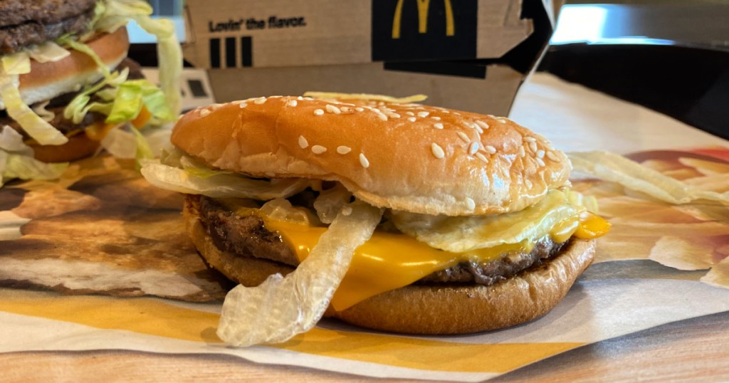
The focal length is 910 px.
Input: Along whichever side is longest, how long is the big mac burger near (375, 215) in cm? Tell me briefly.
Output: Roughly 11.3 cm at its longest.
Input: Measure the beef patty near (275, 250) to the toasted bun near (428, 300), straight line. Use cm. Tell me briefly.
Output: Best guess: 3.9 cm.
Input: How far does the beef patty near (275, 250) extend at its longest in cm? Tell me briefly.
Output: Around 9.2 cm long.
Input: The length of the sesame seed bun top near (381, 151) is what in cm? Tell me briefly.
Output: close to 9.8 cm
